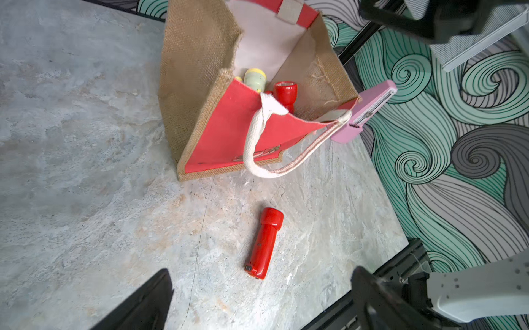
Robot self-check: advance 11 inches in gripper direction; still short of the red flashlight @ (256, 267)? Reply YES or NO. NO
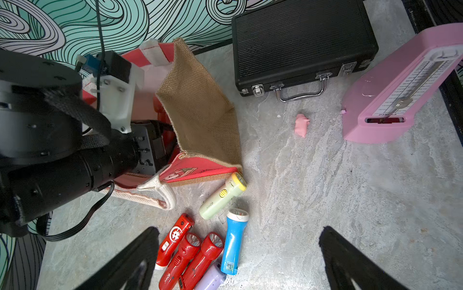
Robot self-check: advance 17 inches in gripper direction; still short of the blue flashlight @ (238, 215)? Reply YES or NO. NO
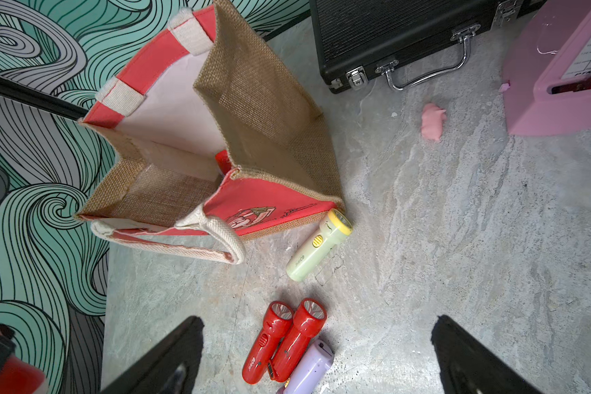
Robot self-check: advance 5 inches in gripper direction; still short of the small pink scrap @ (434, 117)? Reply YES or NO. YES
